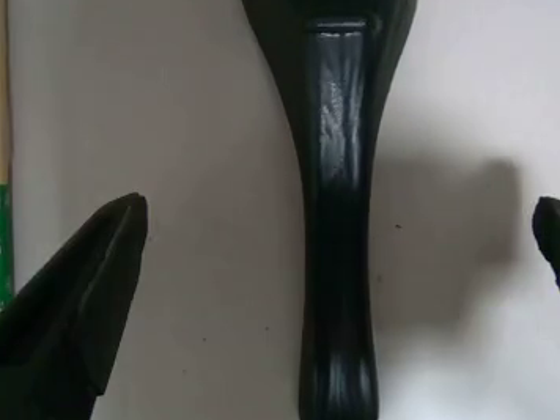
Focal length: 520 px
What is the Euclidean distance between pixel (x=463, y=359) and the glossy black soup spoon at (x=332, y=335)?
~49 millimetres
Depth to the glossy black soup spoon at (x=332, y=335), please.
~137 millimetres
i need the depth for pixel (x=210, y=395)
~161 millimetres
